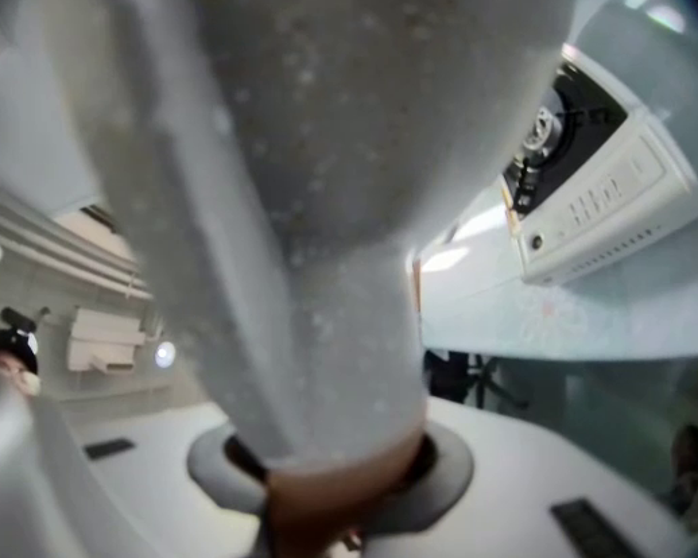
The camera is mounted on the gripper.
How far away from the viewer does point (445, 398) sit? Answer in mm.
Approximately 806 mm
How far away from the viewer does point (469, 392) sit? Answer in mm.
Approximately 1112 mm
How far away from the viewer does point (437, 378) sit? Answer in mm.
Approximately 839 mm
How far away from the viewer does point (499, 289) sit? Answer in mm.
Approximately 368 mm
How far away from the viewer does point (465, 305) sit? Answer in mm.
Approximately 490 mm
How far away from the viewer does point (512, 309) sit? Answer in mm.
Approximately 323 mm
